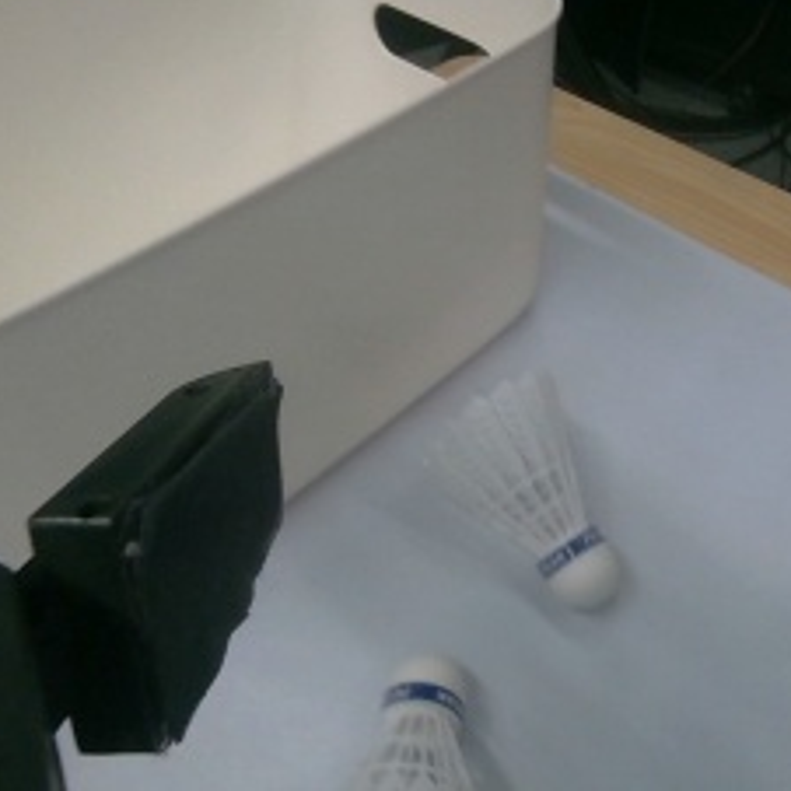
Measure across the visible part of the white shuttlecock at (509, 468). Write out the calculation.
True size ≈ 7.4 cm
Endpoints: (483, 397), (557, 597)
Size in pixels = √((557 − 483)² + (597 − 397)²) = 213 px
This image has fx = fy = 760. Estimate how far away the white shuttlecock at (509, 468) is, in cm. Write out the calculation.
Distance = focal length × true size ÷ size in pixels = 760 × 7.4 ÷ 213 = 26.4 cm
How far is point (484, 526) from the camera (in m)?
0.296
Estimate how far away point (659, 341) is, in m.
0.356
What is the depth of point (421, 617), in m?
0.272
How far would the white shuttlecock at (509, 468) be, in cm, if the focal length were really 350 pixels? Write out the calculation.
Distance = focal length × true size ÷ size in pixels = 350 × 7.4 ÷ 213 = 12.2 cm
